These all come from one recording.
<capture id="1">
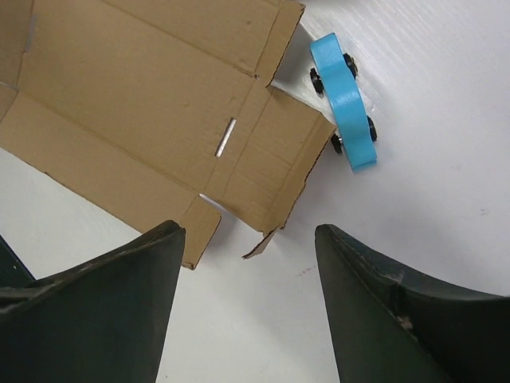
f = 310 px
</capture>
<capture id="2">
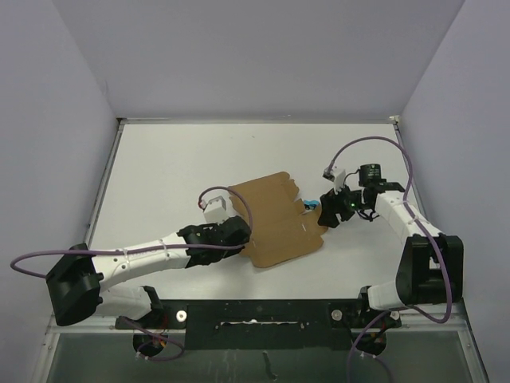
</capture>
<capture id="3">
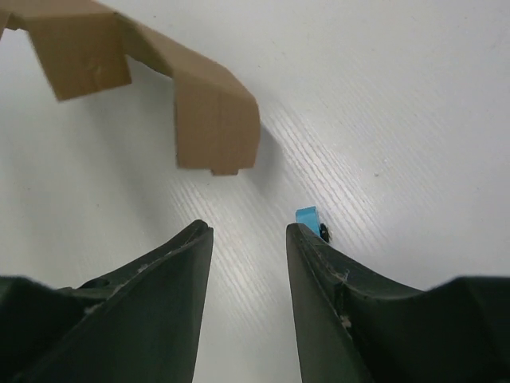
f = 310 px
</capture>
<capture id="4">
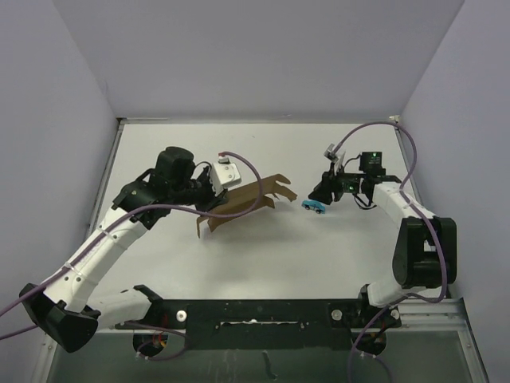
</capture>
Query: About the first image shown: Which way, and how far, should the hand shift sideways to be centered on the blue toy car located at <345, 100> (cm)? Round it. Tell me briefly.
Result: Looks like 5 centimeters to the right.
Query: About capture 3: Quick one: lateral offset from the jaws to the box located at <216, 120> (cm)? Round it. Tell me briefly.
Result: About 2 centimeters to the left, I think.
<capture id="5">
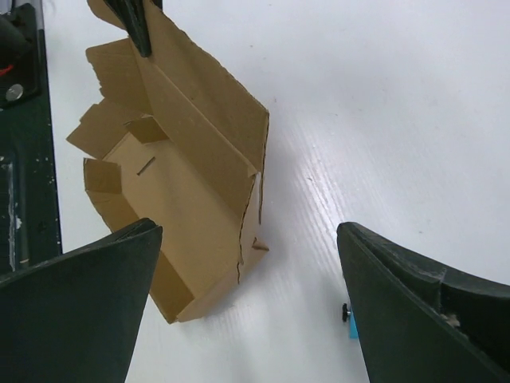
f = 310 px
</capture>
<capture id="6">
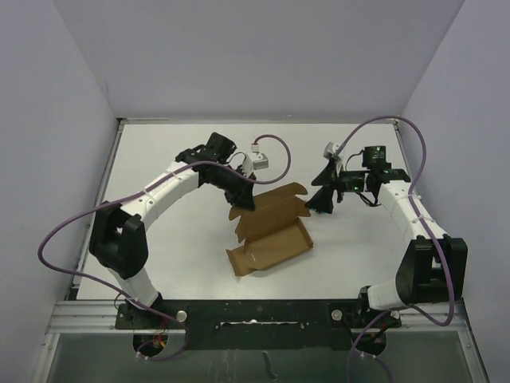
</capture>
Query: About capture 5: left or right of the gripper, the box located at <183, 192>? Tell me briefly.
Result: Left, as far as I can tell.
